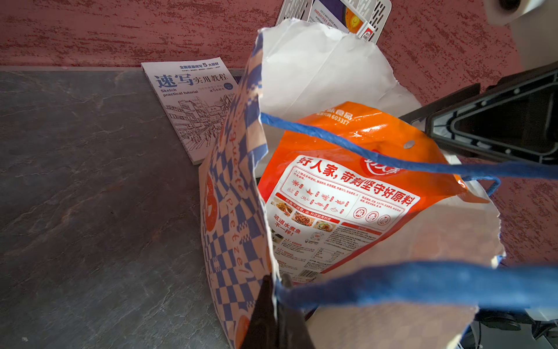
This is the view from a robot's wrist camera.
<question>distance from camera to the spot at [297, 243]?</question>
<answer>19.2 centimetres</answer>
<question>distance from camera to the spot at [52, 234]?</question>
<answer>24.9 centimetres</answer>
<question>distance from camera to the spot at [67, 210]?</question>
<answer>26.7 centimetres</answer>
<question>distance from camera to the spot at [126, 255]?</question>
<answer>26.9 centimetres</answer>
<question>distance from camera to the spot at [231, 124]?</question>
<answer>12.1 centimetres</answer>
